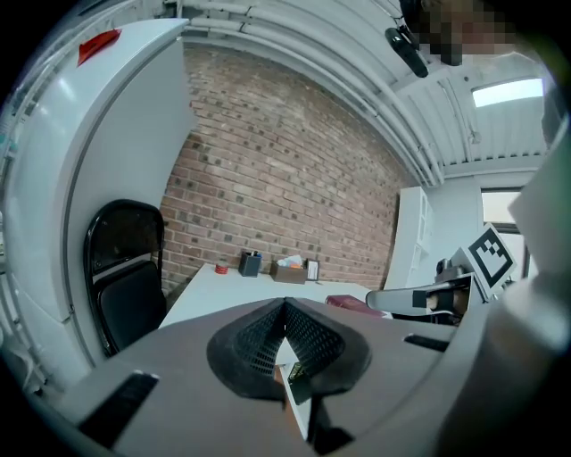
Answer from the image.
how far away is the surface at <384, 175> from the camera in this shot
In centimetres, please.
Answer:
I'd estimate 129.4 cm.
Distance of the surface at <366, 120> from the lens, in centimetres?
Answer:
119.1 cm or so.
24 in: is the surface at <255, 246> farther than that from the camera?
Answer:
Yes.
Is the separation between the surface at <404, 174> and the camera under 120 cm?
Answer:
No.
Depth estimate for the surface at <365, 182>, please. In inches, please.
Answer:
That's 45.4 in.
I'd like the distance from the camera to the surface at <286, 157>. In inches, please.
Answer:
Maybe 33.3 in.
